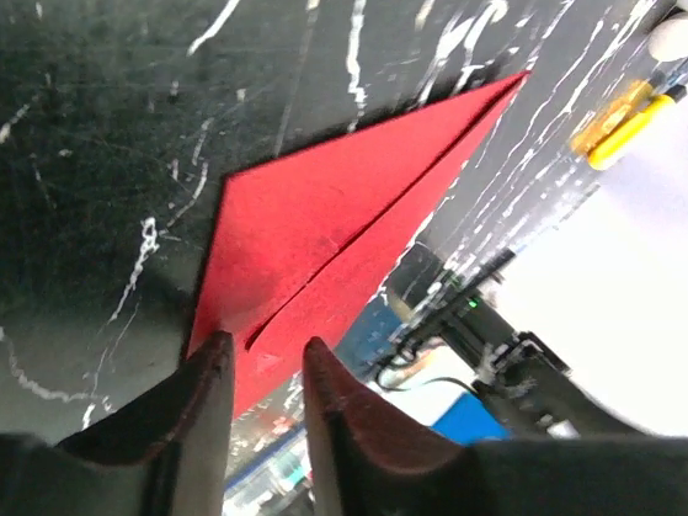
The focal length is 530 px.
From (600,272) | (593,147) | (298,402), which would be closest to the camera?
(298,402)

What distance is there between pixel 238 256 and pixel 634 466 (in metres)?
0.09

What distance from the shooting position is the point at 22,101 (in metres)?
0.06

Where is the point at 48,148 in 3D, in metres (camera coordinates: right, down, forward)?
(-0.036, -0.014, 0.062)

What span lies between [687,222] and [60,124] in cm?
75.3

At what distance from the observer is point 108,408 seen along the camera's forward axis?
13.2 cm

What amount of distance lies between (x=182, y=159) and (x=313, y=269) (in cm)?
8.1

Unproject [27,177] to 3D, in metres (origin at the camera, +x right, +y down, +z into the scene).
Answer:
(-0.040, -0.010, 0.062)

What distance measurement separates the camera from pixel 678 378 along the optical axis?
780mm

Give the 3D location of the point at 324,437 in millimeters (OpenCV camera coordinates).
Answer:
(-4, 33, 96)

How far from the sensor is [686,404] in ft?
2.59

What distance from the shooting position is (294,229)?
129 mm

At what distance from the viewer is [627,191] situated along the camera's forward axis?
707mm

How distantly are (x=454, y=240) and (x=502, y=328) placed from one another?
283 millimetres

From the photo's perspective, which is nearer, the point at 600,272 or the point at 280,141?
the point at 280,141

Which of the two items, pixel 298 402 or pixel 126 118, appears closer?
pixel 126 118

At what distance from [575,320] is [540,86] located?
0.72 meters

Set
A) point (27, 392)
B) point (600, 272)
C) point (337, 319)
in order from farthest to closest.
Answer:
point (600, 272), point (337, 319), point (27, 392)

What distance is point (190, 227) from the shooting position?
0.10m

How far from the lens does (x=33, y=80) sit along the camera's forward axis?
54 mm

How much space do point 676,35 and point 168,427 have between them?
0.28 metres

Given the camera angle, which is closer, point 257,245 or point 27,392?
point 27,392

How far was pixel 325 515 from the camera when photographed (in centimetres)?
9.6
